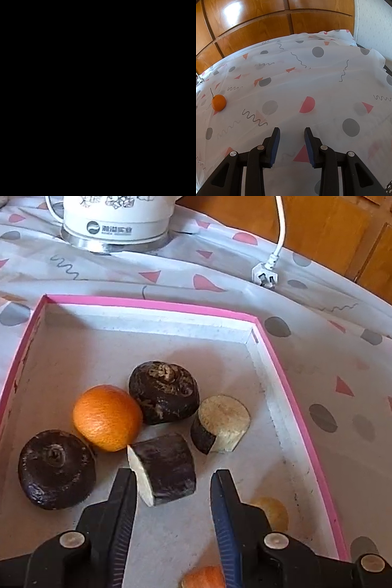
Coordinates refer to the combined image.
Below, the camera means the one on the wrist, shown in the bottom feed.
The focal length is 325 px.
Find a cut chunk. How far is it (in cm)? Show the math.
Location: (167, 469)
Endpoints: (153, 438), (173, 500)
Apparent span = sqrt((173 - 153)**2 + (500 - 438)**2) = 65 px
Real span ~ 3.3 cm
Distance = focal length * real span / apparent span = 325 * 3.3 / 65 = 16.5 cm
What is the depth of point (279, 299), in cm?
33.2
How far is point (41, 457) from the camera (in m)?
0.154
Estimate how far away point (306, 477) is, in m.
0.187
